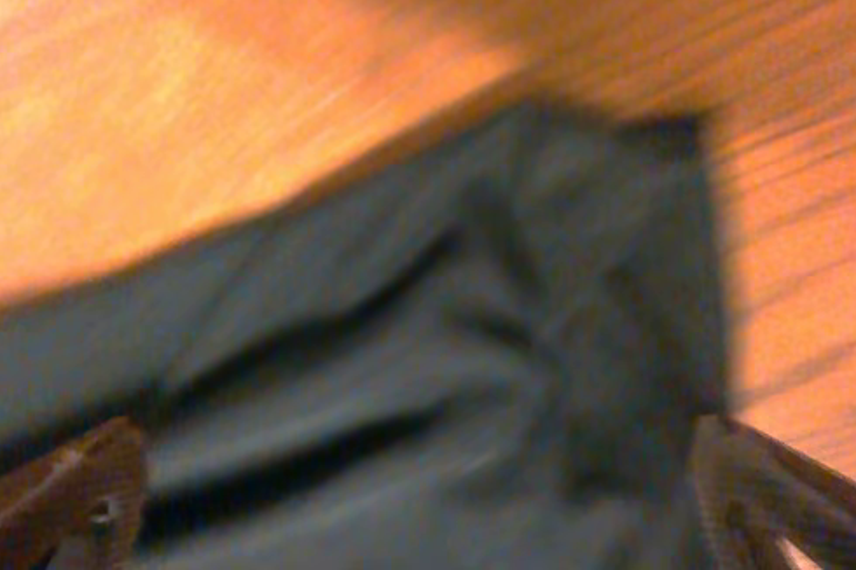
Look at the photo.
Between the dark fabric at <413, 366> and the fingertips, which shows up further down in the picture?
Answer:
The fingertips
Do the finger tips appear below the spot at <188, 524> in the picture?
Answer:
No
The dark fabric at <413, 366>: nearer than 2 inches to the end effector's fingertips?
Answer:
No
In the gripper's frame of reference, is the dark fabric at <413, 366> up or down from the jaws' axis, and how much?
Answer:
Down: 1.7 inches
